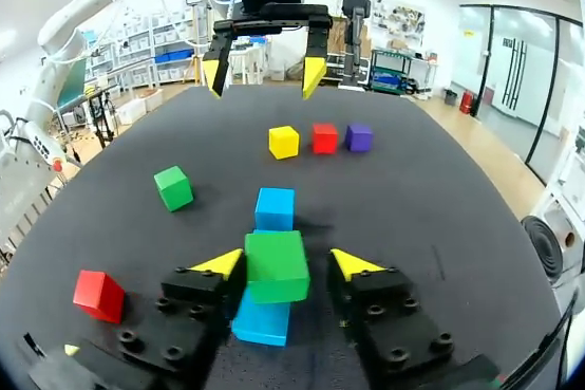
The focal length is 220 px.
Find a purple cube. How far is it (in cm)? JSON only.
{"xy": [359, 134], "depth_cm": 29.7}
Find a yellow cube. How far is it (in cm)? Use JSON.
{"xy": [284, 140], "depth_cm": 27.9}
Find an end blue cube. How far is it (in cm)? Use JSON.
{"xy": [275, 208], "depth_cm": 17.3}
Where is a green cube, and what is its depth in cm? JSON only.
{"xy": [275, 254], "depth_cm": 10.4}
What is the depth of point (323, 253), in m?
0.173
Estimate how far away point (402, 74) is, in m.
3.479
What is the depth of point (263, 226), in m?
0.178
